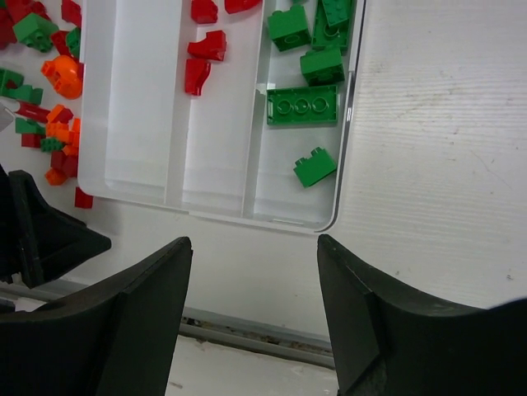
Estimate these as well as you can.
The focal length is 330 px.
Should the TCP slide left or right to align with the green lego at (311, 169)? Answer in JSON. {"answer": "right"}
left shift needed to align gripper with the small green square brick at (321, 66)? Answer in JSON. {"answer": false}
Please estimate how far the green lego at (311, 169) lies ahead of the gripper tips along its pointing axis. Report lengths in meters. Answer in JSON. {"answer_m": 0.113}
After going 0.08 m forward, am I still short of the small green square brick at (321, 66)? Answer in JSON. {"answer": true}
